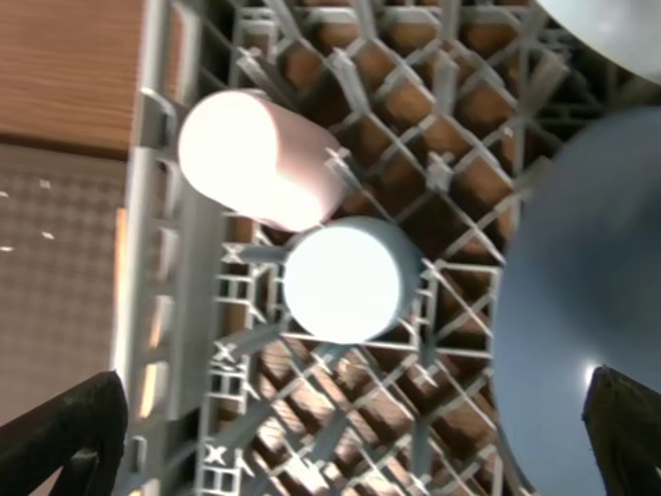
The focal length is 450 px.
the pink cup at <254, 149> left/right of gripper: left
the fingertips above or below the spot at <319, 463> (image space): above
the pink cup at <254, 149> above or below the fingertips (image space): above
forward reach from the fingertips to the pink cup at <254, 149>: 152 millimeters
